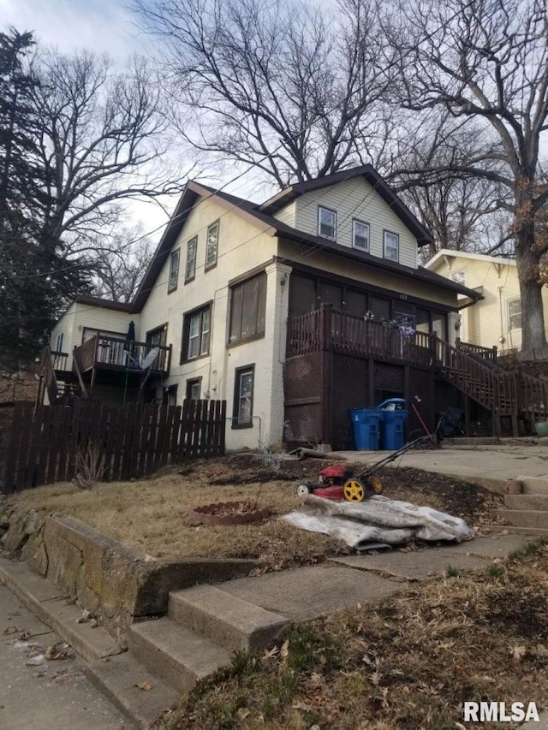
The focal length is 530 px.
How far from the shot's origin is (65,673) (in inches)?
134

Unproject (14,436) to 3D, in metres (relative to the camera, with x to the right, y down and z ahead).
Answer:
(-4.31, 1.18, 8.89)

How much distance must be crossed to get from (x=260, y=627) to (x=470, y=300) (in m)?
22.1

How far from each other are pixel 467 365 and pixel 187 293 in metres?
9.77

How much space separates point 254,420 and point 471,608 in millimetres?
11465

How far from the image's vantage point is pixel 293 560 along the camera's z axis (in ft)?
14.1

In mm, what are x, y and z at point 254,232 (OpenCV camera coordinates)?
(-566, -3902, 15703)

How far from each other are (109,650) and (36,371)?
22.8 meters

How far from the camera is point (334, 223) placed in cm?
1717

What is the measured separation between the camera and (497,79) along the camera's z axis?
69.7 feet

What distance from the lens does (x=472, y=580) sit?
356cm

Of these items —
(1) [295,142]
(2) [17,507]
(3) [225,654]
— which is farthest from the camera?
(1) [295,142]

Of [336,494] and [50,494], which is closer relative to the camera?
[336,494]

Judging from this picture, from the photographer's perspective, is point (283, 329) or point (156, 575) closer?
point (156, 575)

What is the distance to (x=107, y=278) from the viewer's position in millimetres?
28000

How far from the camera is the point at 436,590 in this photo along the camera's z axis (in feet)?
11.1

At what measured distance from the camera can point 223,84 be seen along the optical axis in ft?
83.7

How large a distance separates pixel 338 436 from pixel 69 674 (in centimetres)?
1012

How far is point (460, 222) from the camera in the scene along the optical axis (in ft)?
118

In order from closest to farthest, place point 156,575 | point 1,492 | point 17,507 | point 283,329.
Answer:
point 156,575 < point 17,507 < point 1,492 < point 283,329

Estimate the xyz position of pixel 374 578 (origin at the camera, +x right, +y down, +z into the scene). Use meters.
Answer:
(0.71, 1.52, 3.79)

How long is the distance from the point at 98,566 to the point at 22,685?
1073mm

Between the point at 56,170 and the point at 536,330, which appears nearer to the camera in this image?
the point at 536,330
